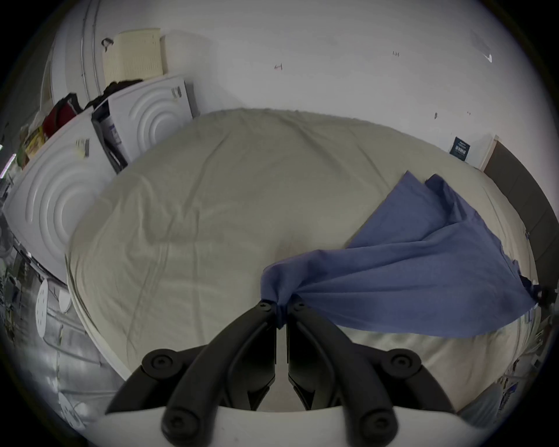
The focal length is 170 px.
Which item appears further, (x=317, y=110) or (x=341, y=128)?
(x=317, y=110)

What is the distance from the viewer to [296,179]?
0.989ft

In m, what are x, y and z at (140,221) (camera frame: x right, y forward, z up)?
(-0.277, 0.253, 0.005)

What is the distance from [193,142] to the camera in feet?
1.491

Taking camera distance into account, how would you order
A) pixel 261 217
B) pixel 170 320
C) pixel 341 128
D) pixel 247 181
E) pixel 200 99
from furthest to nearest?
pixel 200 99 > pixel 341 128 > pixel 247 181 > pixel 261 217 > pixel 170 320

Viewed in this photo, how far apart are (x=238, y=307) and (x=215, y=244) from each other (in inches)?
3.72

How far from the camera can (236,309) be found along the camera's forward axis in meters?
0.170

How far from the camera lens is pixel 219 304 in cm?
17.3

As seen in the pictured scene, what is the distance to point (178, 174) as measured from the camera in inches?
13.30

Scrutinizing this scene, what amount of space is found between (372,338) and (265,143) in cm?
45.6

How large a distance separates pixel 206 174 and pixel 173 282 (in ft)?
0.764

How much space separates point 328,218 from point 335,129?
41.9 centimetres

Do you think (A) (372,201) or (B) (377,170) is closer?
(A) (372,201)

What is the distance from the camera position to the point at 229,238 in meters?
0.227

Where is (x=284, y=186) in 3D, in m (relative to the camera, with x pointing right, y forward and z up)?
(0.008, 0.291, 0.068)

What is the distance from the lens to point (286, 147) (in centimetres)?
38.7

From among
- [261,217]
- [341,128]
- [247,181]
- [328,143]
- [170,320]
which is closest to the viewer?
[170,320]

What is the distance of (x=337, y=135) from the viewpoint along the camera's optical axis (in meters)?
0.457

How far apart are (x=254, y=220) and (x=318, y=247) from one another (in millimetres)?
101

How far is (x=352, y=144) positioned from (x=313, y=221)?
0.331m

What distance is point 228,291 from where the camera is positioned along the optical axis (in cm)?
18.3

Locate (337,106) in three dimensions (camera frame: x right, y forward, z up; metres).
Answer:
(0.340, 0.769, 0.687)

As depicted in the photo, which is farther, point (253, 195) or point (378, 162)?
point (378, 162)
